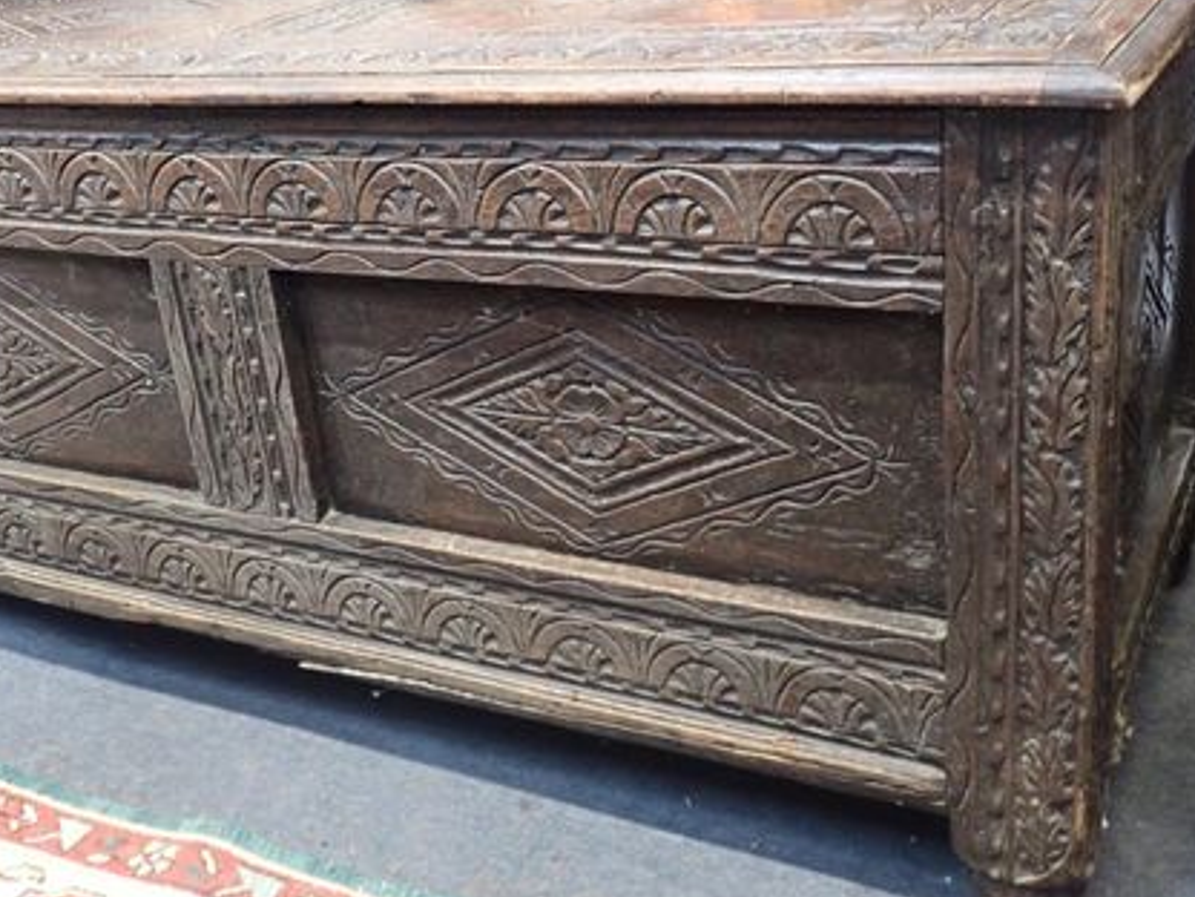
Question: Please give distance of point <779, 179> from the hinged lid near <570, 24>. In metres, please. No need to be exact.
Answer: 0.3 metres.

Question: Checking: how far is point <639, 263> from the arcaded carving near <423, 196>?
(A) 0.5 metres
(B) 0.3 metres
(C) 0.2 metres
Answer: C

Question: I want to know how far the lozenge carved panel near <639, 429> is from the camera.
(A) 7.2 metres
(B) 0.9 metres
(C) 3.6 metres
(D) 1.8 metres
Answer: D

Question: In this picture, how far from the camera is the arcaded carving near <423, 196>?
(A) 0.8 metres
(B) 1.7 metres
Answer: B

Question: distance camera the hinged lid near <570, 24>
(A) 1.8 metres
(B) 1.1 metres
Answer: A

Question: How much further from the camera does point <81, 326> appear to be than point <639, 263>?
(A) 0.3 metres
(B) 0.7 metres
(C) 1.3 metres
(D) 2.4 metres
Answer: A

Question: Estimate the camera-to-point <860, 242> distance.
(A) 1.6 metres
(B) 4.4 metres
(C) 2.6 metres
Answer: A

